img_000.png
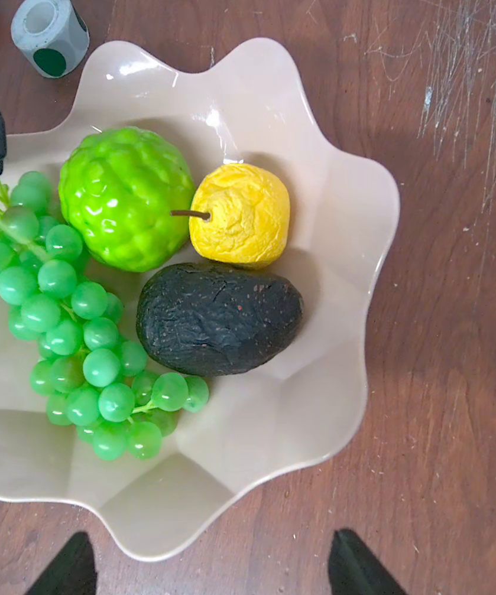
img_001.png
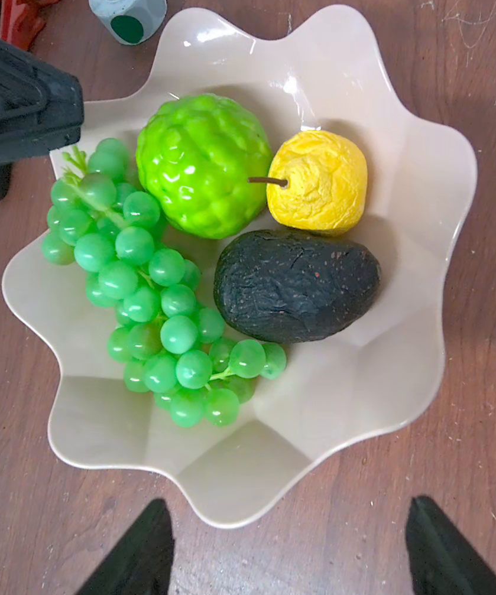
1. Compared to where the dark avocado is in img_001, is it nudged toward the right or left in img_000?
Left
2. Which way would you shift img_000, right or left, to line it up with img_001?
Right
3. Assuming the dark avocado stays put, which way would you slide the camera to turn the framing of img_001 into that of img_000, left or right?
Right
